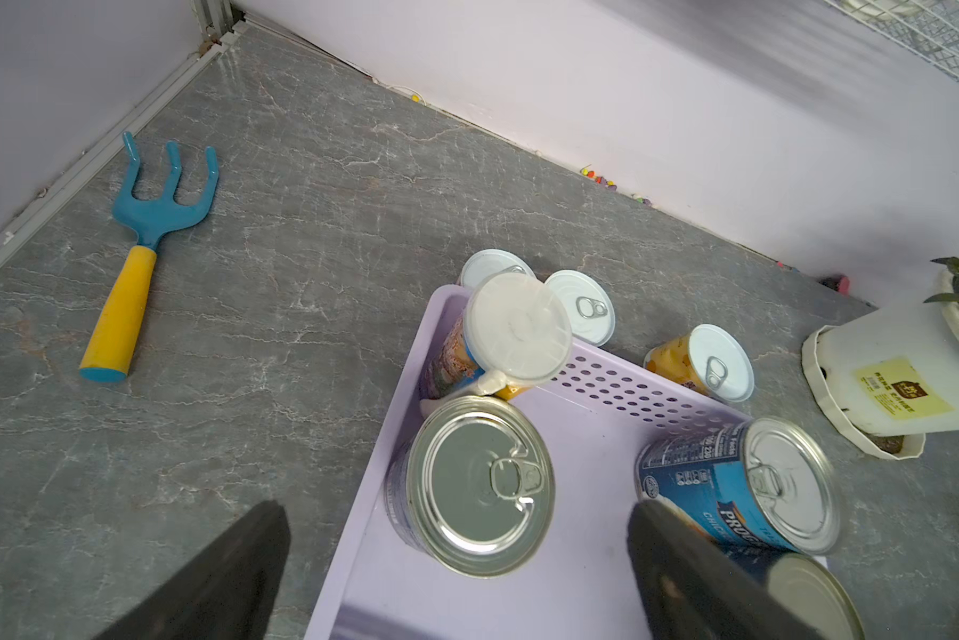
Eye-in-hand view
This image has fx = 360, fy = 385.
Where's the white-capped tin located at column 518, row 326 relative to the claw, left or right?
Right.
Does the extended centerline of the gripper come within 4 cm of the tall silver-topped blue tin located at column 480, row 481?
No.
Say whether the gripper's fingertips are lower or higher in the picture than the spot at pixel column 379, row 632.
Higher.
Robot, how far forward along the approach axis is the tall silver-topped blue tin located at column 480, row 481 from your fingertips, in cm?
7.0 cm.
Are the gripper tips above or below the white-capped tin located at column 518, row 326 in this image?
Below.
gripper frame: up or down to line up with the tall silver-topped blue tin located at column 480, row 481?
Down.
